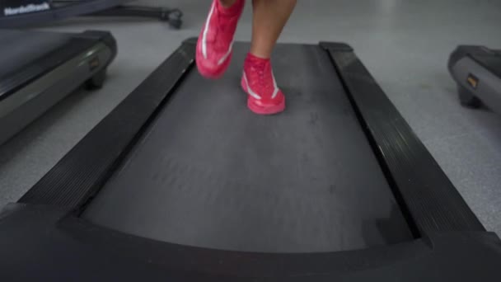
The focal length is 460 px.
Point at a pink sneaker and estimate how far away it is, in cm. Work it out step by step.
Pixel: (261, 86)
Edge pixels: (249, 54), (272, 114)
Size in the image = √((272 - 249)² + (114 - 54)²) = 64 px
True size ≈ 16.5 cm
Depth = focal length · true size / size in the image = 460 · 16.5 / 64 = 118.6 cm
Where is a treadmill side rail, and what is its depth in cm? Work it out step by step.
Pixel: (402, 153)
Edge pixels: (325, 43), (453, 229)
Size in the image = √((453 - 325)² + (229 - 43)²) = 226 px
True size ≈ 47.2 cm
Depth = focal length · true size / size in the image = 460 · 47.2 / 226 = 96.1 cm
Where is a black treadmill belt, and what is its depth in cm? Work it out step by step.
Pixel: (255, 167)
Edge pixels: (110, 180), (376, 162)
Size in the image = √((376 - 110)² + (180 - 162)²) = 267 px
True size ≈ 55.5 cm
Depth = focal length · true size / size in the image = 460 · 55.5 / 267 = 95.6 cm
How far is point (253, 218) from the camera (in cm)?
84.8
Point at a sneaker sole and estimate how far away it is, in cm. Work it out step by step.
Pixel: (262, 108)
Edge pixels: (241, 87), (280, 112)
Size in the image = √((280 - 241)² + (112 - 87)²) = 46 px
True size ≈ 11.8 cm
Depth = focal length · true size / size in the image = 460 · 11.8 / 46 = 118.0 cm
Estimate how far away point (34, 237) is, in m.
0.719
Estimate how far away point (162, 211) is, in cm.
85.5
